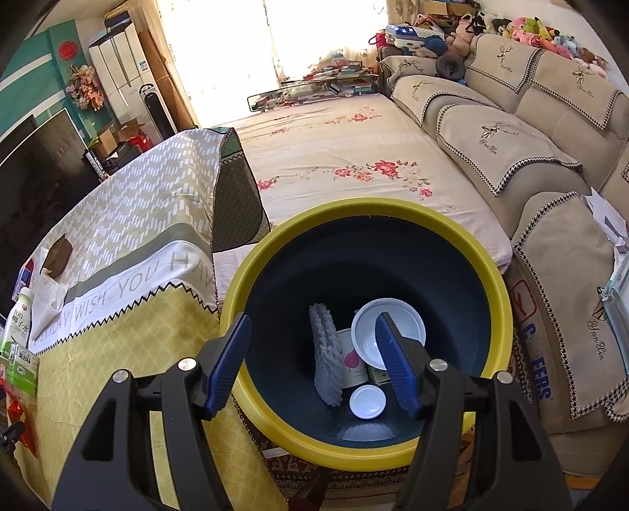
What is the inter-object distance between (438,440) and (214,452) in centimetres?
12.6

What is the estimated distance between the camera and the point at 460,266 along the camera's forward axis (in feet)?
0.637

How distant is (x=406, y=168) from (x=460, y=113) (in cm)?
41.8

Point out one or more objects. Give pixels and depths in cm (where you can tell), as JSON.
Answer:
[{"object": "yellow-rimmed bin", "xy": [244, 275], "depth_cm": 20.6}, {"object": "white lid", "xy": [368, 401], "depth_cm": 26.4}, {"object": "white bowl", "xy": [370, 338]}, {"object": "bed", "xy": [354, 157], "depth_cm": 115.2}, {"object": "white cup", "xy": [354, 362]}]

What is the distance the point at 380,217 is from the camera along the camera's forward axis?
23.4cm

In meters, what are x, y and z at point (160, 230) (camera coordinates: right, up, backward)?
(-0.147, 0.026, -0.201)

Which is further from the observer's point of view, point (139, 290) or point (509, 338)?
point (139, 290)

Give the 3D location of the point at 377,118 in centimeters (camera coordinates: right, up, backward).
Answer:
(45.8, 96.7, -144.7)

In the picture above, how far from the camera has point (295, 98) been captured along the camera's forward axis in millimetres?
1975

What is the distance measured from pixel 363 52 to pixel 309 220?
2.652 meters

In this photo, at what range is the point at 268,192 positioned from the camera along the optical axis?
108.1cm

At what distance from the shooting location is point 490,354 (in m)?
0.131

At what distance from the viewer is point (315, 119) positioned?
160.3 cm

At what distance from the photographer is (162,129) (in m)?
1.780

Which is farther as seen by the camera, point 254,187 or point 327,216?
point 254,187

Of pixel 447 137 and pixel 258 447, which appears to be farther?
pixel 447 137

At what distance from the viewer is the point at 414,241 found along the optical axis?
0.230 m

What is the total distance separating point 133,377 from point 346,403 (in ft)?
0.925
